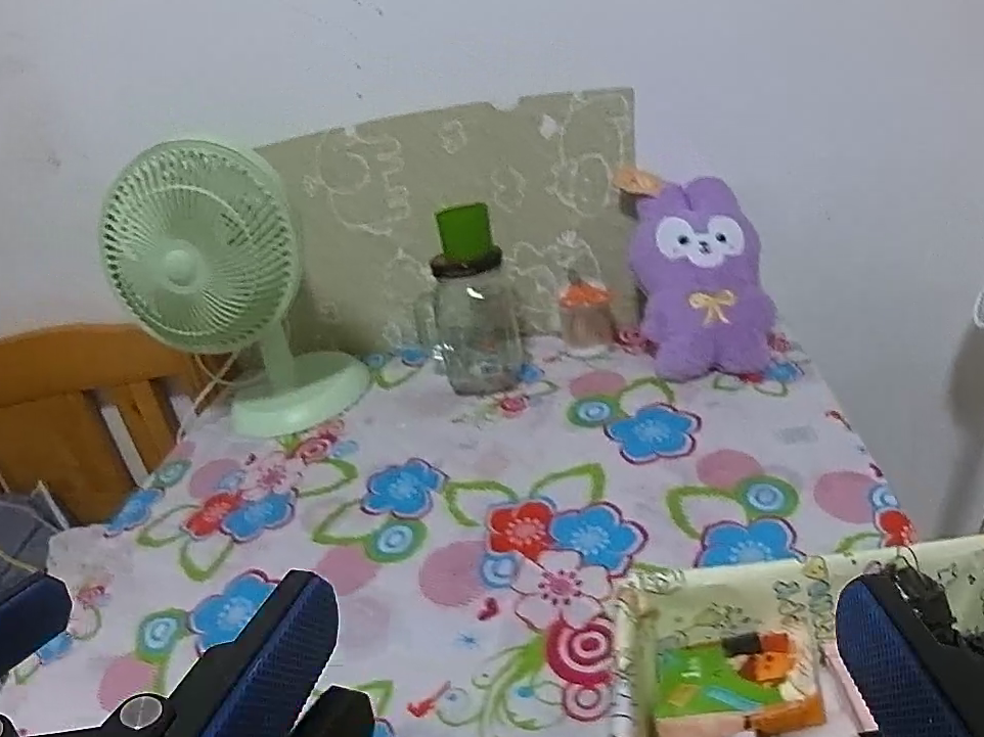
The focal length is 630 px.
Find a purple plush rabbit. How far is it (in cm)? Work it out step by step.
Pixel: (695, 247)
Endpoints: (644, 289), (758, 271)
Span in the image = sqrt((758 - 644)^2 + (289 - 271)^2) = 115 px
Real span ≈ 11.8 cm
Depth = focal length * real span / span in the image = 630 * 11.8 / 115 = 64.6 cm
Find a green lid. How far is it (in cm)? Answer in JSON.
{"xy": [467, 238], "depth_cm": 57.1}
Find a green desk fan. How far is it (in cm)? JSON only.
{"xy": [200, 252], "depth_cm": 46.4}
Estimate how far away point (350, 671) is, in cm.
34.7
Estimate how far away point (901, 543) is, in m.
0.392
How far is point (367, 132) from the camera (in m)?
0.634
